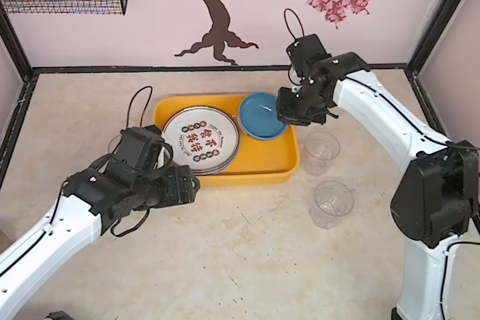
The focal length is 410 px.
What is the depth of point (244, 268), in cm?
86.9
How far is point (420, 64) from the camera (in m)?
1.24
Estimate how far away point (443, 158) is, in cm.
55.8
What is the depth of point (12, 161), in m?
1.05
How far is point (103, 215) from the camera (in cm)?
54.3
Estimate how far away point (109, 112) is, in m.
1.15
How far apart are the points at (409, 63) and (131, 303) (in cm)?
103.7
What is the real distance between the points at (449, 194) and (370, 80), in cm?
19.5
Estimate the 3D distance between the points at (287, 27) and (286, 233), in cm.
45.6
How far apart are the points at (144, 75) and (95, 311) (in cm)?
66.4
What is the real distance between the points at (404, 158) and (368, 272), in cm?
42.6
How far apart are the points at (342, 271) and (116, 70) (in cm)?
83.3
